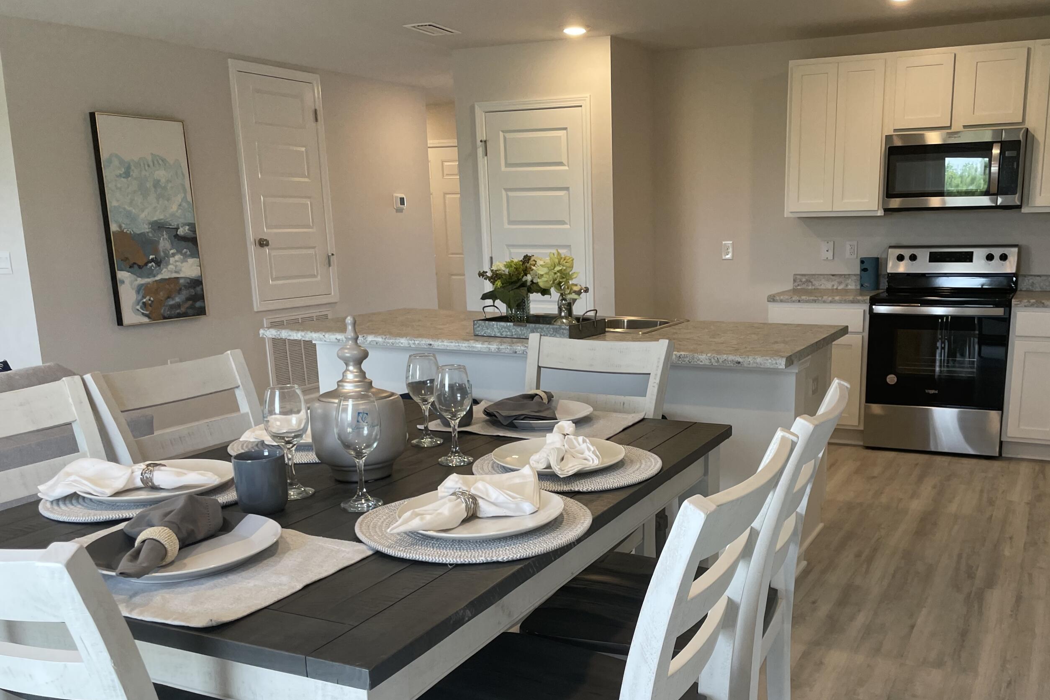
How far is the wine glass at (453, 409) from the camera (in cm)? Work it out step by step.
Opposite edges: (452, 364), (453, 466)
Real span ~ 21.9 cm
Apparent span = sqrt((453 - 452)**2 + (466 - 364)**2) = 102 px
Focal length ~ 940 px
Depth = focal length * real span / apparent span = 940 * 21.9 / 102 = 201.8 cm
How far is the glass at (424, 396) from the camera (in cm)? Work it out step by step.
Opposite edges: (421, 353), (425, 447)
Real span ~ 21.1 cm
Apparent span = sqrt((425 - 421)**2 + (447 - 353)**2) = 94 px
Depth = focal length * real span / apparent span = 940 * 21.1 / 94 = 211.0 cm
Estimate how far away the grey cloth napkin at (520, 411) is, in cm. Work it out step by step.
Opposite edges: (483, 410), (556, 414)
Real span ~ 18.7 cm
Apparent span = sqrt((556 - 483)**2 + (414 - 410)**2) = 73 px
Depth = focal length * real span / apparent span = 940 * 18.7 / 73 = 240.8 cm
